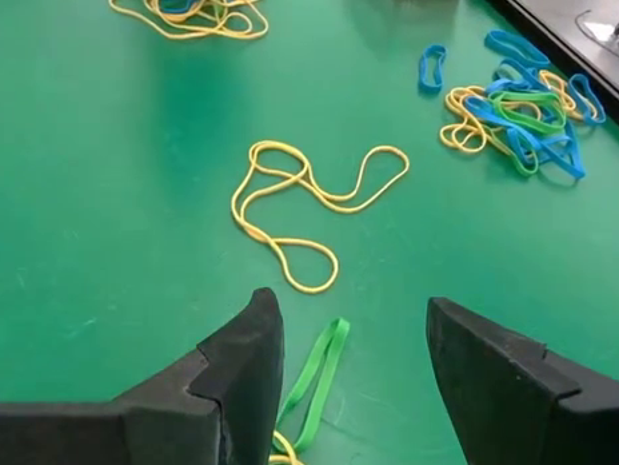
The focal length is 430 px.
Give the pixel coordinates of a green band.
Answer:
(312, 366)

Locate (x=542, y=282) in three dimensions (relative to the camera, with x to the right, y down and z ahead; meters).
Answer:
(0.152, 0.033, 0.278)

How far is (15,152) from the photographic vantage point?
0.279 meters

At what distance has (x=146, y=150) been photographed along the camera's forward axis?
297 millimetres

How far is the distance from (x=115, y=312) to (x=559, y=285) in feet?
0.890

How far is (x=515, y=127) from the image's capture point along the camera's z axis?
0.347 m

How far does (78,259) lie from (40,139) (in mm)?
104

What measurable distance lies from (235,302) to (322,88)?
213 millimetres

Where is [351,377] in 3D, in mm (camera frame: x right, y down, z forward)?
(22, 75, 222)

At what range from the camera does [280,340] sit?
96 mm

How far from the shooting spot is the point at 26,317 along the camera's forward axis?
217mm

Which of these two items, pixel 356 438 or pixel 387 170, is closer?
pixel 356 438

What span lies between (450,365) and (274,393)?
0.038m

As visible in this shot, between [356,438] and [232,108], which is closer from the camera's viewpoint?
[356,438]

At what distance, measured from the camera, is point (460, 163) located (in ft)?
1.110

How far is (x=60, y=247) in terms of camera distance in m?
0.243

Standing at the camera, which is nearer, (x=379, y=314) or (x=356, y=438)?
(x=356, y=438)

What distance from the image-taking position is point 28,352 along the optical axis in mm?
207
